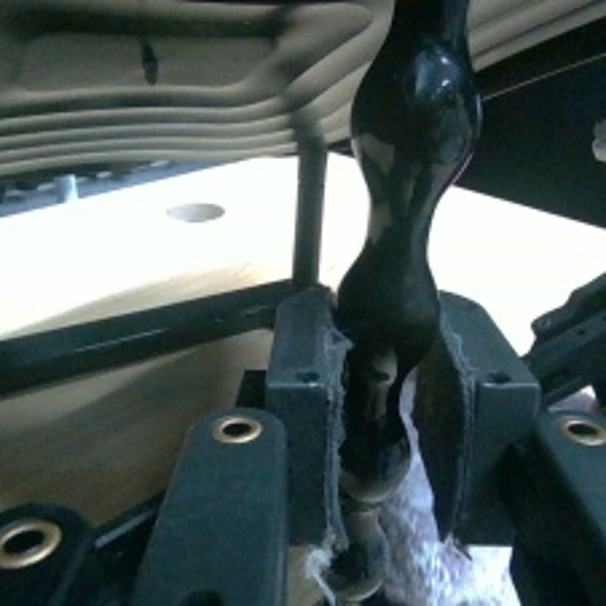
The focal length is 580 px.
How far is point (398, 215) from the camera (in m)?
0.086
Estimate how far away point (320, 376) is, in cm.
7.9
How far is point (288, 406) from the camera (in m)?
0.078
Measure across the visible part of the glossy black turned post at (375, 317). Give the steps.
True span: about 1.6 cm
Edges: (335, 314), (437, 322)
Span in the image = sqrt((437 - 335)^2 + (322 - 314)^2) = 102 px
